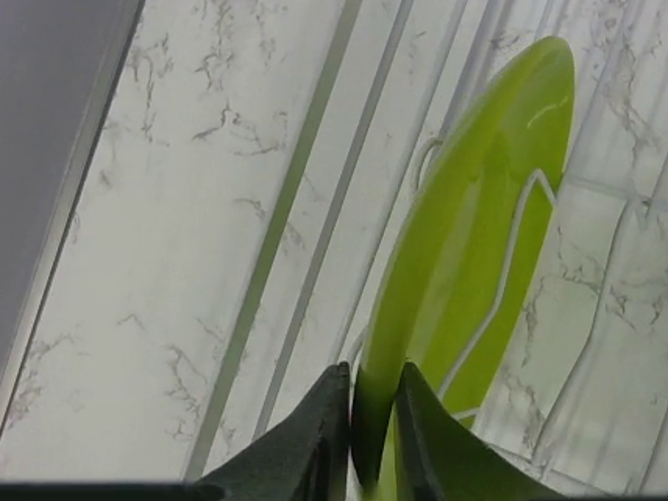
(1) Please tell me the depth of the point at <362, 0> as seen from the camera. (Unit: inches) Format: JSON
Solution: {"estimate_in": 11}
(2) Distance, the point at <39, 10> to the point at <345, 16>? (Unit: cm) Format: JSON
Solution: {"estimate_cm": 16}
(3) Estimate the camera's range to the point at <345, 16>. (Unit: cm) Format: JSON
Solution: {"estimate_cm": 29}
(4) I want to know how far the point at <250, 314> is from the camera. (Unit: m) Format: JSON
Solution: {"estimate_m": 0.29}
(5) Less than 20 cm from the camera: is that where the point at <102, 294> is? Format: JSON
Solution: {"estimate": false}
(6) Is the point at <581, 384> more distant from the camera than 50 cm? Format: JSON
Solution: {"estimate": false}
